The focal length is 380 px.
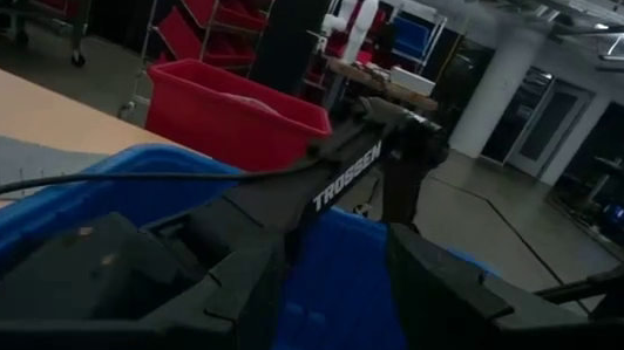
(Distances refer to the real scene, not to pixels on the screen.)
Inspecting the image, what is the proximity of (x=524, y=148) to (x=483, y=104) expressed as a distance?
3.547 ft

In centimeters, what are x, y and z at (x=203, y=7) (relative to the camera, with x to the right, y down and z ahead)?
(-80.6, -124.4, 277.5)

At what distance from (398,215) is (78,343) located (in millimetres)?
528

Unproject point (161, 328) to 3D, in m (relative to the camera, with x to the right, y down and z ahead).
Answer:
(-0.014, 0.014, 0.034)

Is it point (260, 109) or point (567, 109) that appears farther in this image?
point (567, 109)

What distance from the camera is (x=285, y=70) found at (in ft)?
12.688

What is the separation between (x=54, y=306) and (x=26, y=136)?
74.9 centimetres

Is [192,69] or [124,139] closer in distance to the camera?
[124,139]

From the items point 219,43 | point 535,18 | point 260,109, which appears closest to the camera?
point 260,109

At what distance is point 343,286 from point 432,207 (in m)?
3.582

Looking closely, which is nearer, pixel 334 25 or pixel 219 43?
pixel 334 25

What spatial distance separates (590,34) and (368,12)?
4.978m

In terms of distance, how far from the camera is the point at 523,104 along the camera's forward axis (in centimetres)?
632.5

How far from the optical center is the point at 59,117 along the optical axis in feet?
2.886

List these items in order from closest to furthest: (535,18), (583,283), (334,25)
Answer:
(583,283)
(334,25)
(535,18)

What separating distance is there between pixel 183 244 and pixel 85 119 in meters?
0.841

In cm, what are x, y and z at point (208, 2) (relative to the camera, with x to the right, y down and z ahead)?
(-76.9, -127.4, 276.5)

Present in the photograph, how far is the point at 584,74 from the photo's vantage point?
19.748 feet

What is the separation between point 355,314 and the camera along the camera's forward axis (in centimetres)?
43.8

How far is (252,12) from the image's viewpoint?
139.83 inches

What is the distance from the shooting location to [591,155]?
242.58 inches

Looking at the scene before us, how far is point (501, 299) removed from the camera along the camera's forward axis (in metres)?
0.065

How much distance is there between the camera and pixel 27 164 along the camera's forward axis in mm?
664
